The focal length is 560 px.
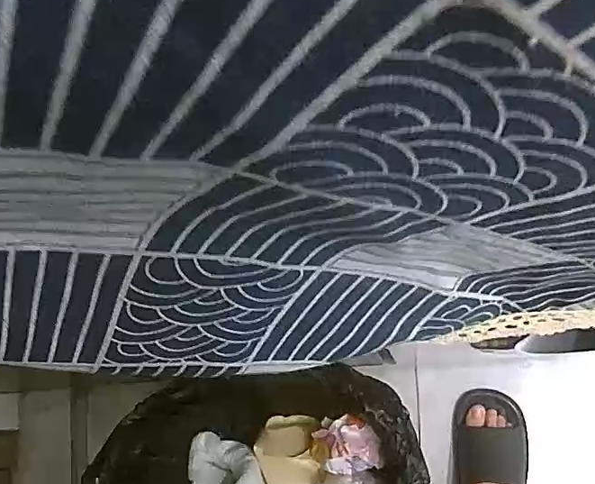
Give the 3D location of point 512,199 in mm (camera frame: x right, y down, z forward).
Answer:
(58, -13, 140)

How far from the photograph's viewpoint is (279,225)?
0.169 metres

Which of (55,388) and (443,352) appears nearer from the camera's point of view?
(443,352)

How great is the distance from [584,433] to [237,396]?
64.6 centimetres

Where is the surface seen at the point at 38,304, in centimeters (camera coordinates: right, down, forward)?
(-9.5, 2.1, 18.7)

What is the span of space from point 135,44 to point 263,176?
0.054m

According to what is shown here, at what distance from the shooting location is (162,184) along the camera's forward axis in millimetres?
129

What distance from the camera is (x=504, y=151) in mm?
112

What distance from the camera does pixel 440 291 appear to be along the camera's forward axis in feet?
0.841

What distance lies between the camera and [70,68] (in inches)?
3.07

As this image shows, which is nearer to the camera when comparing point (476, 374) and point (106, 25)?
point (106, 25)

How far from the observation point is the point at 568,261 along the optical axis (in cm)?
19.9

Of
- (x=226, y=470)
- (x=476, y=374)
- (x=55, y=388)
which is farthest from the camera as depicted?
(x=55, y=388)

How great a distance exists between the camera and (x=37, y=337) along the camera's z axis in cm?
20.0

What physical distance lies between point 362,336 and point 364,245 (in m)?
0.089

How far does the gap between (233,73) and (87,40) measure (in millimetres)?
23

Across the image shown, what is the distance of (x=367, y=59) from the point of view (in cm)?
8.3

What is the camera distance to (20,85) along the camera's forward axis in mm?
79

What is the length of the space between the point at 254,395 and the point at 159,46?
36.6 centimetres

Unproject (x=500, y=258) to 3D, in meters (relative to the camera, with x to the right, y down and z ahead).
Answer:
(0.081, 0.003, 0.209)

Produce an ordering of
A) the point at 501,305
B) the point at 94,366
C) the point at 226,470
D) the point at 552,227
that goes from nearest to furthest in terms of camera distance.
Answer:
the point at 552,227, the point at 94,366, the point at 501,305, the point at 226,470

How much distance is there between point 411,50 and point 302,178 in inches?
2.07

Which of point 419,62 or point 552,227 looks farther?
point 552,227
